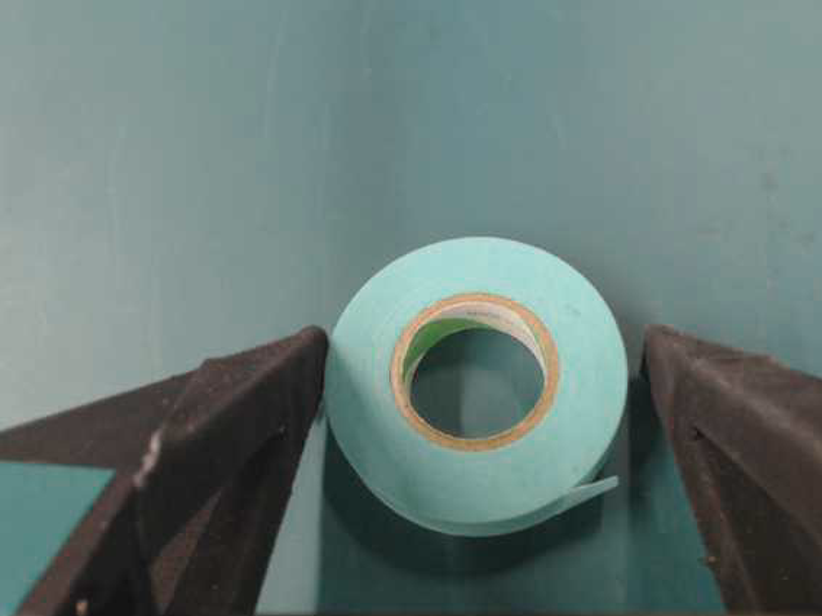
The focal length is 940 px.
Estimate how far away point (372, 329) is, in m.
0.170
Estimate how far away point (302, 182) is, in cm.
19.7
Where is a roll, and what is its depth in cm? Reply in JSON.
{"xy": [509, 481], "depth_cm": 15.6}
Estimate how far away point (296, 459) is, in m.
0.142
